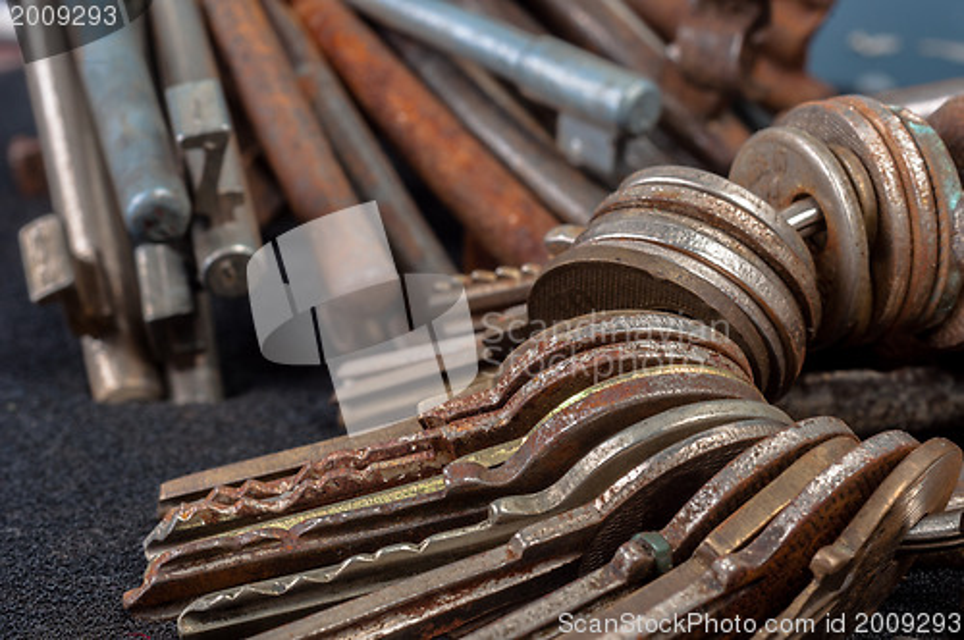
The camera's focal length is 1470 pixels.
Question: distance the brass colored key @ (427, 494) and the rusty key @ (465, 419)
Answer: 9 mm

Question: Please tell me the depth of the surface at (828, 222) as seen from the camera.
1. 129 mm
2. 36 mm
3. 68 mm
Answer: 1.

Question: distance from camera to the rusty key @ (465, 419)?
1. 65 mm
2. 35 mm
3. 224 mm
4. 121 mm
Answer: 4.

Question: Given the surface at (914, 224) and the surface at (855, 529), return the one farther from the camera.
1. the surface at (855, 529)
2. the surface at (914, 224)
Answer: 2.

Question: 200 mm — is the brass colored key @ (427, 494) closer than that to the camera?
1. No
2. Yes
Answer: 2.

Question: What's the distance between the surface at (828, 222) and the surface at (855, 529)?
1. 16 mm
2. 8 mm
3. 72 mm
4. 34 mm
Answer: 4.

